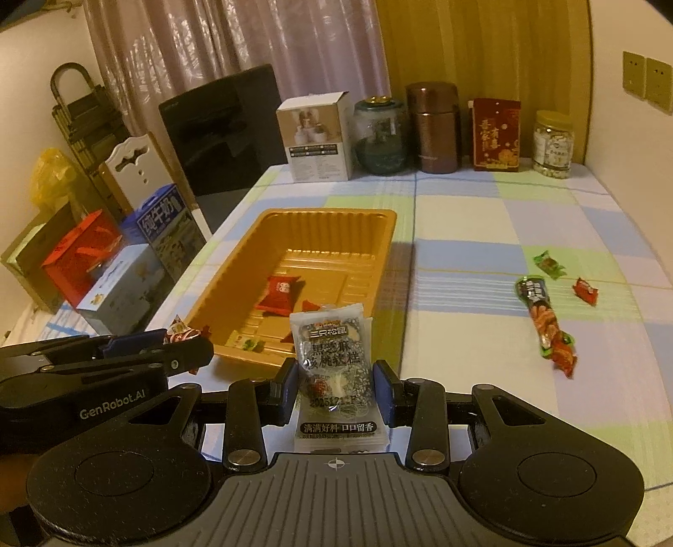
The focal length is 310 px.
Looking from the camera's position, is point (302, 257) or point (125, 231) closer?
point (302, 257)

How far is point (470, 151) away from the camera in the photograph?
612mm

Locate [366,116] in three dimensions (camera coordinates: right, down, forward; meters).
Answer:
(0.062, -0.359, 0.575)

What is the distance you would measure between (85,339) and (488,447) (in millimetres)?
227

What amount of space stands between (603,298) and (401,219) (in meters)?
0.355

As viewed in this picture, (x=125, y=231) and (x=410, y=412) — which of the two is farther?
(x=125, y=231)

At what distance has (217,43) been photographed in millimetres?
1157

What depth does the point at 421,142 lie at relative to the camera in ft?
1.966

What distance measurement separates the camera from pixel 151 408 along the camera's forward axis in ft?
0.234

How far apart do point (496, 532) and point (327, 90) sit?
171.4 cm

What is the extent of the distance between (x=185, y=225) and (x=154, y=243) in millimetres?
163

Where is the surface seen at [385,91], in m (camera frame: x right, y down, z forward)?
(0.241, -0.971, 1.295)

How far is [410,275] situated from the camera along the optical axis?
1.389ft

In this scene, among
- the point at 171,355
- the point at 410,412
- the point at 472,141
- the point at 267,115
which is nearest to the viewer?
the point at 410,412

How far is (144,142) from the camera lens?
1199mm

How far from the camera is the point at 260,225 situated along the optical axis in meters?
0.466

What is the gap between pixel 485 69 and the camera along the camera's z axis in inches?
19.94

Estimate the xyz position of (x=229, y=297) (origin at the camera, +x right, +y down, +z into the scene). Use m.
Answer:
(-0.141, 0.009, 0.395)

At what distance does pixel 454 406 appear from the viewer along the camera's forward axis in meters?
0.084

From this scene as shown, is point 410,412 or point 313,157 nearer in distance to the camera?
point 410,412

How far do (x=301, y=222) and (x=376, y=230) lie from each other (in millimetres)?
118

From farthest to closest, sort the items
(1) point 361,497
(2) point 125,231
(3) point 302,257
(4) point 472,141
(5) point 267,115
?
(5) point 267,115
(2) point 125,231
(4) point 472,141
(3) point 302,257
(1) point 361,497

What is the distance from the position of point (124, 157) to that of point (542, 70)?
157.6 cm
